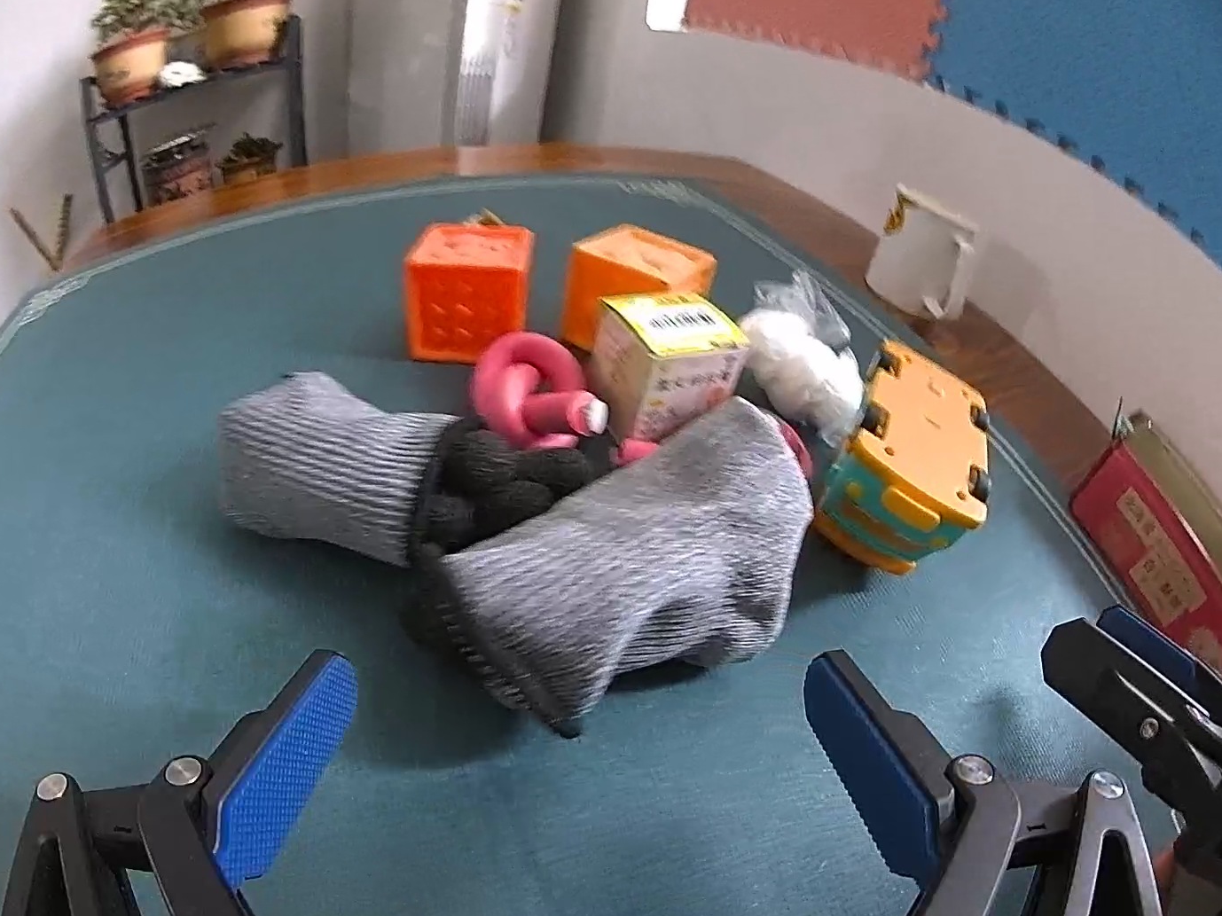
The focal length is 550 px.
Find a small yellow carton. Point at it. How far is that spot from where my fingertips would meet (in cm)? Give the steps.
Where the fingertips would meet: at (577, 636), depth ≈ 13.1 cm
Small yellow carton: at (667, 357), depth ≈ 18.6 cm
Ahead = object depth - fingertip depth = 18.6 - 13.1 = 5.5 cm
Right of the fingertips ≈ 3.2 cm
Down from the fingertips ≈ -8.3 cm
Total distance = √(ahead² + right² + down²) = √(5.5² + 3.2² + (-8.3)²) = 10.5 cm
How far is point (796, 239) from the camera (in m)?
0.472
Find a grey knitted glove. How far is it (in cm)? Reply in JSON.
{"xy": [671, 558], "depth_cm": 11.8}
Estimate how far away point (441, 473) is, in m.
0.146
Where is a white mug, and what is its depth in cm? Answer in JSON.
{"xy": [923, 265], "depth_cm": 36.2}
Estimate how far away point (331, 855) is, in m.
0.109
